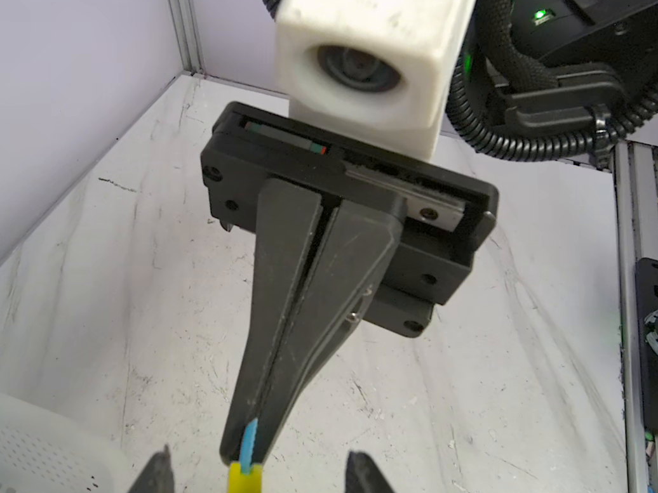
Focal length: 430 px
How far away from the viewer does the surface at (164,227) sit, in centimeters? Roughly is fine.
55 centimeters
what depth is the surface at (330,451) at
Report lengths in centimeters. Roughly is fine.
42 centimeters
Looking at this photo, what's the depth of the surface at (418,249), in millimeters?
163 millimeters
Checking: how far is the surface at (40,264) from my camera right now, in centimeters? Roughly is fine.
51 centimeters
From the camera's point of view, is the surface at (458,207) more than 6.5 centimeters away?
Yes
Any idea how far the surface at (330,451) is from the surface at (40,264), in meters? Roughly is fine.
0.42 meters
